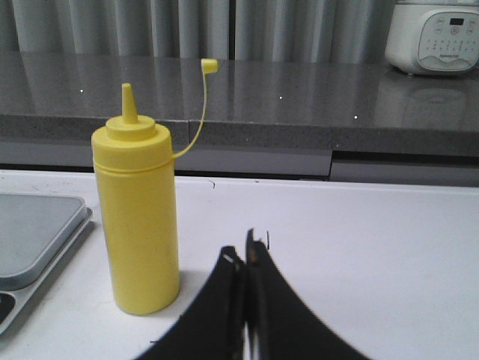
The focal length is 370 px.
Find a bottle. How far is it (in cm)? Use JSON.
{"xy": [133, 160], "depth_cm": 27.8}
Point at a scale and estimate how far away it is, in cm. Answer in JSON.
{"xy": [40, 226], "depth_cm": 39.9}
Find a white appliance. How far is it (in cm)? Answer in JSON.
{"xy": [432, 40], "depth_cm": 85.9}
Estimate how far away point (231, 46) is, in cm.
114.2
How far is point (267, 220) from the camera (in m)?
0.49
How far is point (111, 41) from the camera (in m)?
1.17
